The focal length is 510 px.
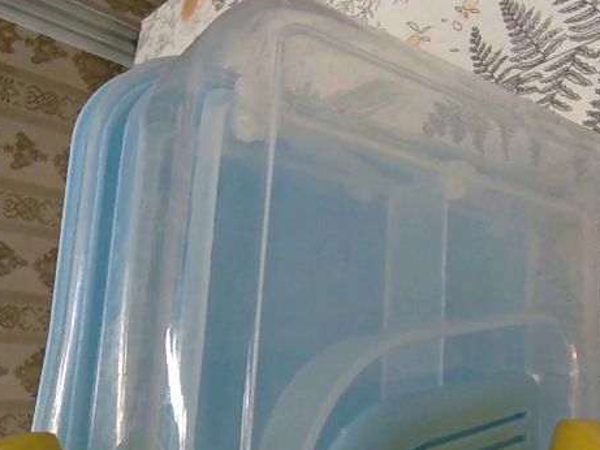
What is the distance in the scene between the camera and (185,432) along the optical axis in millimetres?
75

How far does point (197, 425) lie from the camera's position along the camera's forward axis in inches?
2.99

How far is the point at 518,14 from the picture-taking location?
222 mm

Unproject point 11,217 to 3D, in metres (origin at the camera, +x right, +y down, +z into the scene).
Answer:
(-0.368, -0.009, 0.644)

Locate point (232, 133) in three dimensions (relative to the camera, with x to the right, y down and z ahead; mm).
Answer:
(-10, -14, 80)

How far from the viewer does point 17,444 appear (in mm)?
81

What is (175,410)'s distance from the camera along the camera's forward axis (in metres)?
0.08

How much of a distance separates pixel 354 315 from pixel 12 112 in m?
0.69

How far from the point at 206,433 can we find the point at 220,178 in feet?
0.13

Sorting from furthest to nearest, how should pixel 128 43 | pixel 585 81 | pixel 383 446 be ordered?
pixel 128 43, pixel 585 81, pixel 383 446

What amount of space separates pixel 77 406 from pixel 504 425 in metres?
0.08

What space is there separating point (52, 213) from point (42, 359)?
0.641ft

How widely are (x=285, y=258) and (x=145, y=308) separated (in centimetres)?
2.4

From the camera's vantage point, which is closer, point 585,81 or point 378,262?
point 378,262

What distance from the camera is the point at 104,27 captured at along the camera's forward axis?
2.251 feet

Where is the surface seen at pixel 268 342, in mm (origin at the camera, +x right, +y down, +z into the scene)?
(-5, 19, 82)

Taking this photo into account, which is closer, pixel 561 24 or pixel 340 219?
pixel 340 219

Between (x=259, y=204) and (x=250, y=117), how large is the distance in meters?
0.01

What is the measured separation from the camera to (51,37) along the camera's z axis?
26.36 inches

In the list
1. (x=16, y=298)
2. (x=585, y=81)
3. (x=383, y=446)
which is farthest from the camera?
(x=16, y=298)

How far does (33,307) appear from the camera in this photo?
0.66 m

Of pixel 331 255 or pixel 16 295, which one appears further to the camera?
pixel 16 295

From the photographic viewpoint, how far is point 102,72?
716 millimetres
